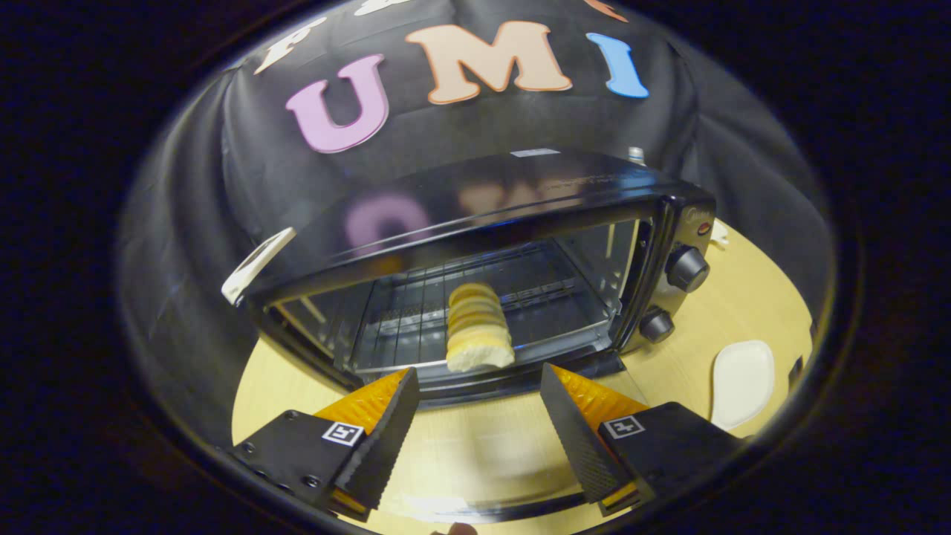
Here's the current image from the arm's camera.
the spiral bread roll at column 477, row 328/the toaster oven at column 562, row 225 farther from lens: The spiral bread roll
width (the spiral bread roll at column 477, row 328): 0.043 m
